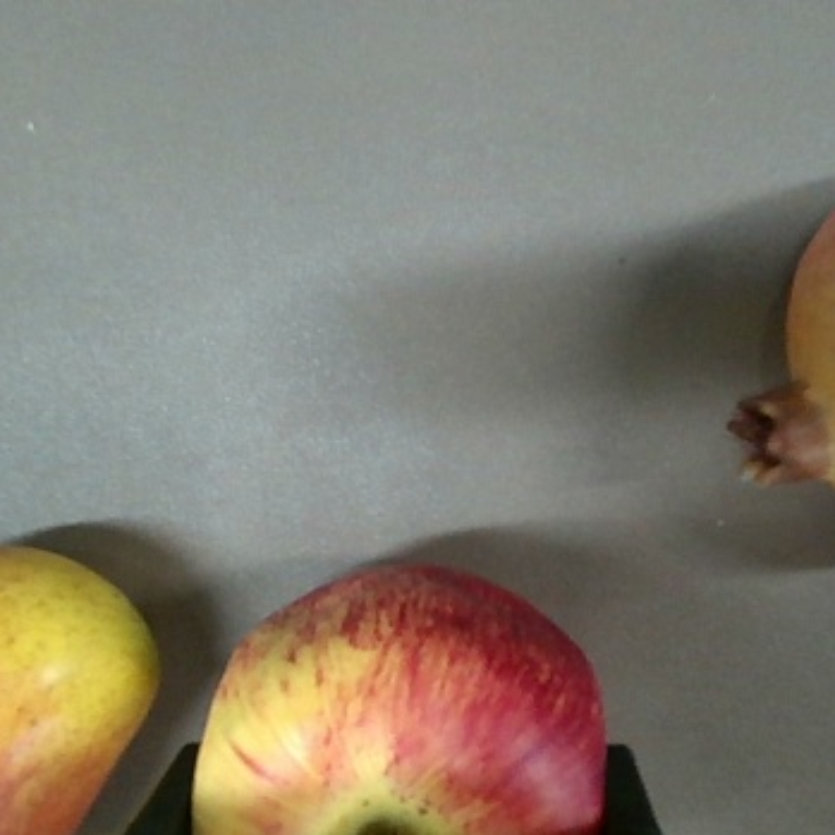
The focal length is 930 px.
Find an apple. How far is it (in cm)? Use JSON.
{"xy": [398, 771], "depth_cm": 12.6}
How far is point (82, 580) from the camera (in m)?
0.170
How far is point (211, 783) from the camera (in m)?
0.130
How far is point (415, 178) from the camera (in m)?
0.185
